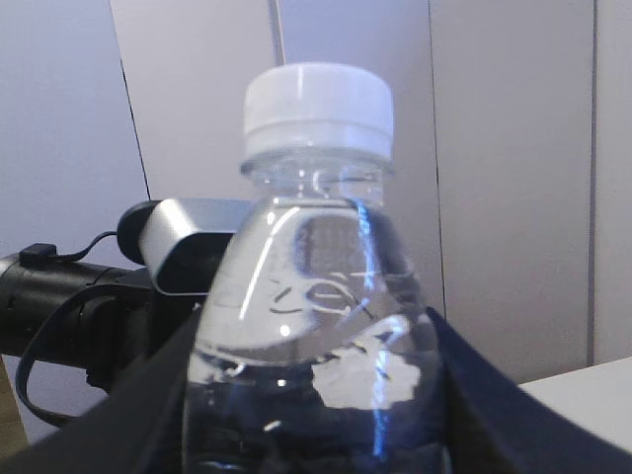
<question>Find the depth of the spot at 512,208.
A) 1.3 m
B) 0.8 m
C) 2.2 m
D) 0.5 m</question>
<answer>A</answer>
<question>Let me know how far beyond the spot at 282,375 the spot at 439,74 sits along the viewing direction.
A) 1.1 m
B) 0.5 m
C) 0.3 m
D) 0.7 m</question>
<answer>A</answer>
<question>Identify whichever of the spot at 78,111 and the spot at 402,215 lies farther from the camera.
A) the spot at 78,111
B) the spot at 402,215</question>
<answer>B</answer>
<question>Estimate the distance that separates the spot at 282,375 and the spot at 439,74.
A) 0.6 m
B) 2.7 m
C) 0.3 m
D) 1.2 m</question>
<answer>D</answer>
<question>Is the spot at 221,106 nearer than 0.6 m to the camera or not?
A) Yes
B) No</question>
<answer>B</answer>
